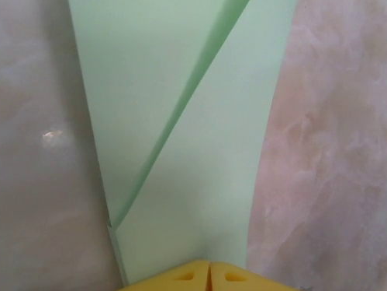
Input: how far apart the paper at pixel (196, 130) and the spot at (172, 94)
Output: approx. 1.2 centimeters
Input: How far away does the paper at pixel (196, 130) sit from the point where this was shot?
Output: approx. 8.6 centimeters
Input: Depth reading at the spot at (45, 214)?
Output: approx. 6.6 centimeters
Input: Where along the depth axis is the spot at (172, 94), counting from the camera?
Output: approx. 8.1 centimeters
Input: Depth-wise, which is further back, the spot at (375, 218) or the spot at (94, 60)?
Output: the spot at (375, 218)
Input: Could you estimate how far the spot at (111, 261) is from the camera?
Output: approx. 7.6 centimeters
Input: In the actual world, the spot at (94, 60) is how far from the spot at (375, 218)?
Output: approx. 16.1 centimeters
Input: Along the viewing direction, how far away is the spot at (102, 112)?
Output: approx. 7.2 centimeters
